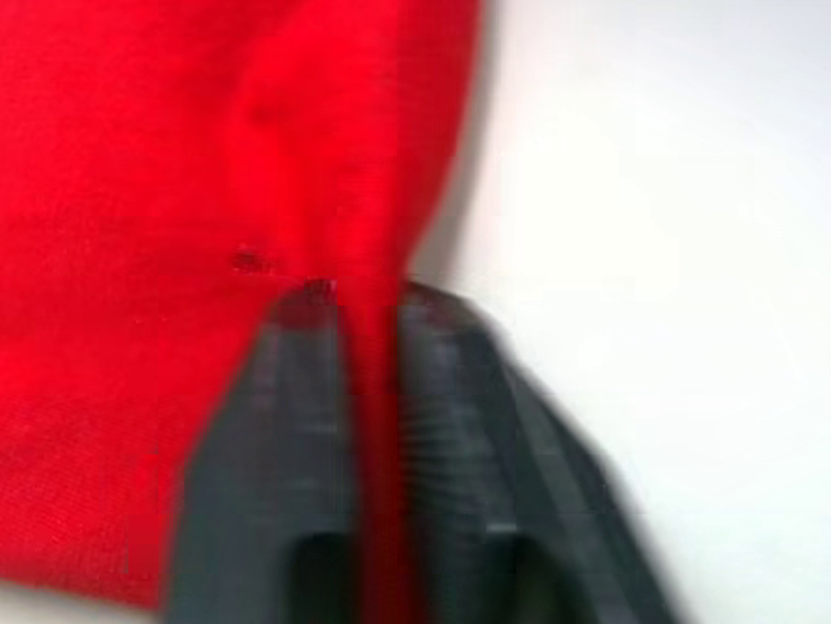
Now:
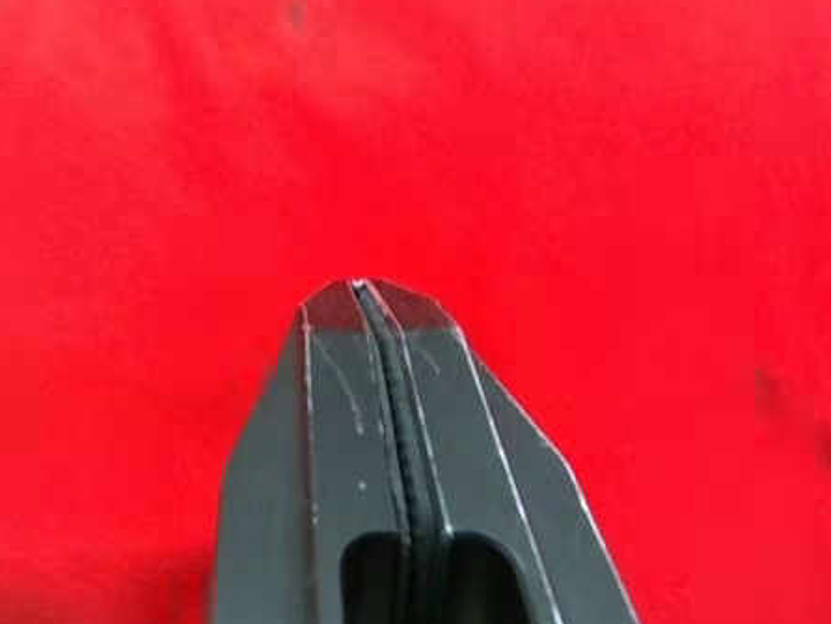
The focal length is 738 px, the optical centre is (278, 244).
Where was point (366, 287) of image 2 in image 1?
moved
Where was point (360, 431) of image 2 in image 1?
moved
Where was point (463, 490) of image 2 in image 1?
on the gripper
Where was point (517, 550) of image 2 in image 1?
on the gripper
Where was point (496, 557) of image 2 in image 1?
on the gripper
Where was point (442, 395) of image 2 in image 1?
on the gripper
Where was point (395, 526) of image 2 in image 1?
on the gripper
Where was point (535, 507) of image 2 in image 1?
on the gripper
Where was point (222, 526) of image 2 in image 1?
on the gripper
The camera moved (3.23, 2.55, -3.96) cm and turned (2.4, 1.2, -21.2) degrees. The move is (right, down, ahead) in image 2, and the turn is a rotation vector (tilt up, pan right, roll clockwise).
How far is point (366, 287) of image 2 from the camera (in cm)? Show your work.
Same point in image 1: it moved, so can't triangulate
Estimated depth ≈ 8.4 cm
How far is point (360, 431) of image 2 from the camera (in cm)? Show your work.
Same point in image 1: it moved, so can't triangulate
Estimated depth ≈ 6.3 cm
